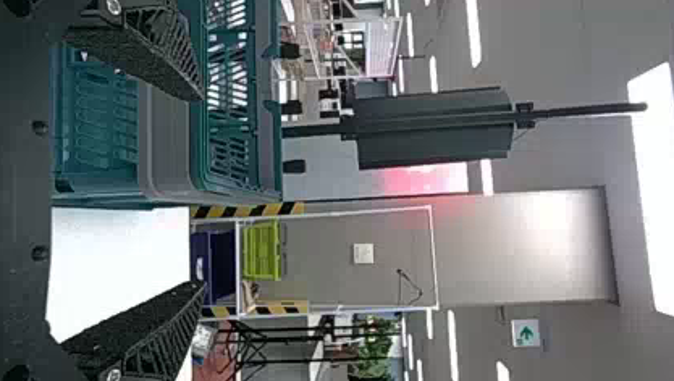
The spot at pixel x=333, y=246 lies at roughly 224.5 centimeters from the camera.
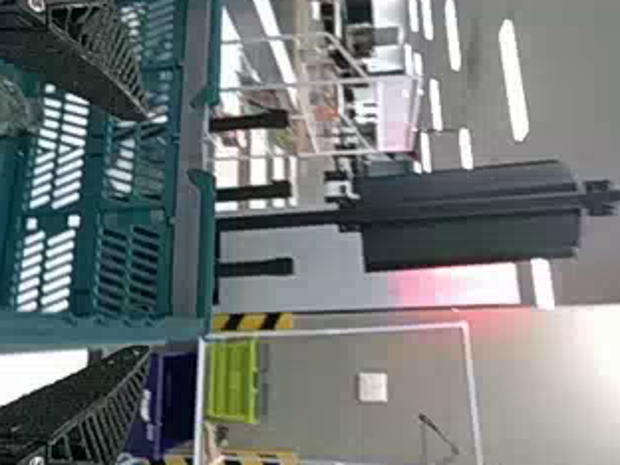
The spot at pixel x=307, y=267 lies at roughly 221.0 centimeters from the camera.
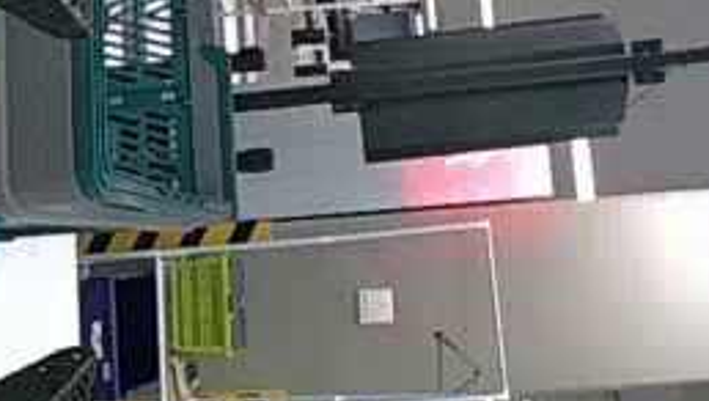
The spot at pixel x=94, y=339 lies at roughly 170.4 centimeters from the camera.
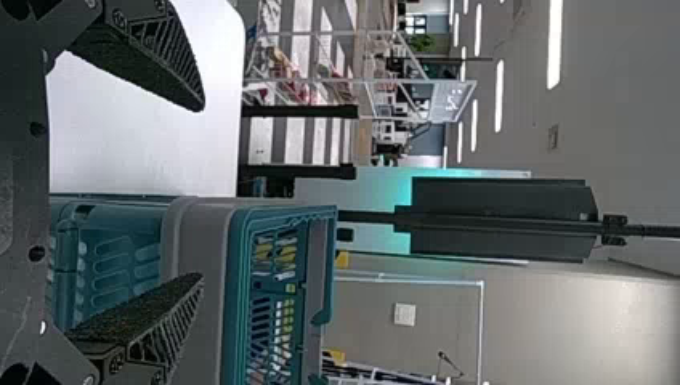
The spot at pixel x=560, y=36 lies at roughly 373.3 centimeters from the camera.
